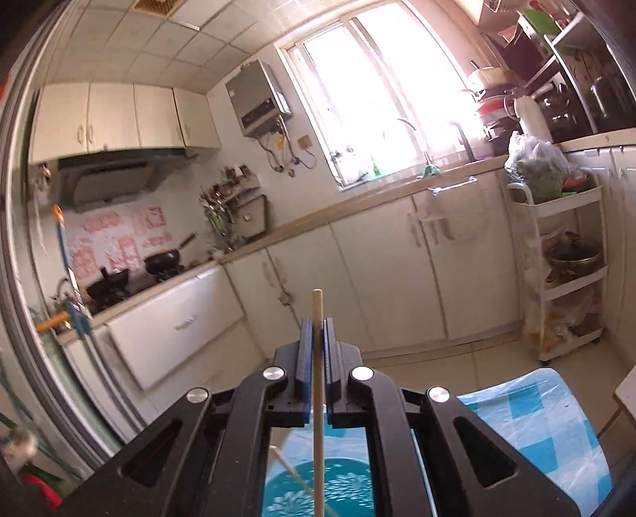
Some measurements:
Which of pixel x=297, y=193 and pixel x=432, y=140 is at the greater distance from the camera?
pixel x=297, y=193
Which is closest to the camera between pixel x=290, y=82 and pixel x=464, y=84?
pixel x=464, y=84
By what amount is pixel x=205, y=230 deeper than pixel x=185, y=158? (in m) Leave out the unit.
0.53
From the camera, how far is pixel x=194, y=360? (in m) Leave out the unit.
1.04
